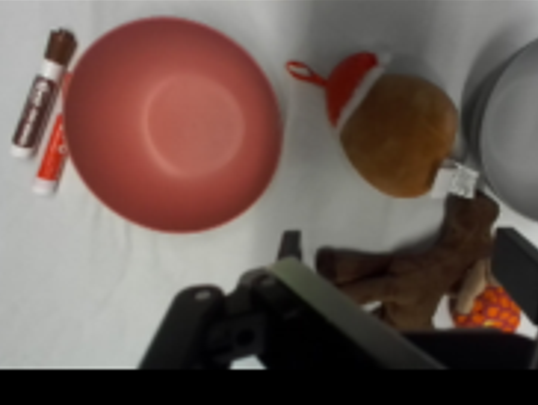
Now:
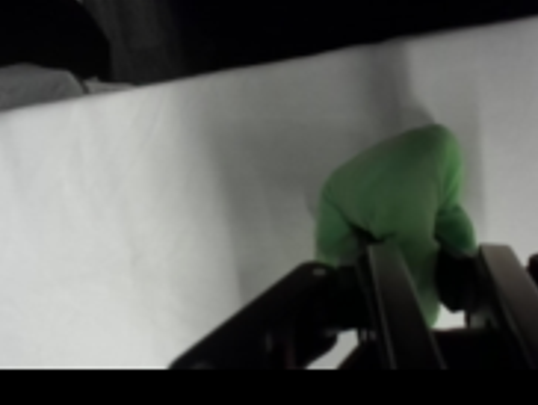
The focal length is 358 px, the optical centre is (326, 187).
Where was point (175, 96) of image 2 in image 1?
out of view
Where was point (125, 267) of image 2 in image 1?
out of view
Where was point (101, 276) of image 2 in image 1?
out of view
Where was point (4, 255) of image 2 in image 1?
out of view
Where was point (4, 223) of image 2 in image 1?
out of view
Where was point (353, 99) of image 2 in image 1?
out of view
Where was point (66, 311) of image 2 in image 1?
out of view
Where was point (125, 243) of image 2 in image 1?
out of view
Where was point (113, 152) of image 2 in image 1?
out of view
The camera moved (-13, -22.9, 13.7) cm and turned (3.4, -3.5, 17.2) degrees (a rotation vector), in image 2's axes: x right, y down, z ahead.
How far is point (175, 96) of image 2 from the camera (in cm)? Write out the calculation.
In image 1: out of view, so can't triangulate
Estimated depth ≈ 17.5 cm
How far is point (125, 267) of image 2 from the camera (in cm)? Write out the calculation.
In image 1: out of view, so can't triangulate
Estimated depth ≈ 18.7 cm
